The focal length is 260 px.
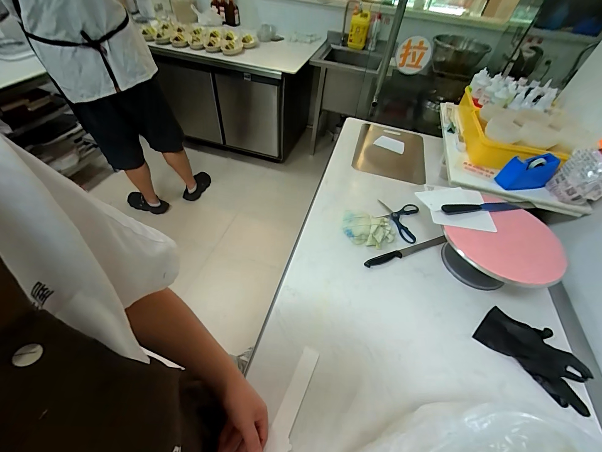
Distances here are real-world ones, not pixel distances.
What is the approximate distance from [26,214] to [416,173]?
3.883ft

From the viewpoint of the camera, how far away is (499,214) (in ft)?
2.378

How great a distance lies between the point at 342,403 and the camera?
1.744ft

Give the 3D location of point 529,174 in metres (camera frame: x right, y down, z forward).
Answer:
(0.647, -0.146, 0.744)

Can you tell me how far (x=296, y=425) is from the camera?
0.496 metres

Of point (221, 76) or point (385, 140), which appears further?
point (221, 76)

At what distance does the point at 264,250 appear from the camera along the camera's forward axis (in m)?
2.306

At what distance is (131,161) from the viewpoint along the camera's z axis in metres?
1.681

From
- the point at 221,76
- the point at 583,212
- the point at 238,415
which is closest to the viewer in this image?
the point at 238,415

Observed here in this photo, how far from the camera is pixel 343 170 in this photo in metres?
1.049

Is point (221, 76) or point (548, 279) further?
point (221, 76)

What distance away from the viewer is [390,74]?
1.892 metres

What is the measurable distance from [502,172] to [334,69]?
1.673 meters

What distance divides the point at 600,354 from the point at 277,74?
2061 millimetres

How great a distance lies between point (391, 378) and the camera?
0.573 meters

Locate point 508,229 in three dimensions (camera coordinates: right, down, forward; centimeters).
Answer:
(54.8, 0.8, 69.5)

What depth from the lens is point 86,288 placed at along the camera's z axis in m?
0.216

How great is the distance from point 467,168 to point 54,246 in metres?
0.997

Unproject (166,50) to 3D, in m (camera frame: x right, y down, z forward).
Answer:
(-1.042, -1.359, 2.037)

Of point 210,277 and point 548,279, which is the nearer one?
point 548,279

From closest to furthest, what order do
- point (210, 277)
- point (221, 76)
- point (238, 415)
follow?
1. point (238, 415)
2. point (221, 76)
3. point (210, 277)

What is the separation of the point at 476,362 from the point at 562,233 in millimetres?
536

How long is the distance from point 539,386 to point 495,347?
9.5 cm
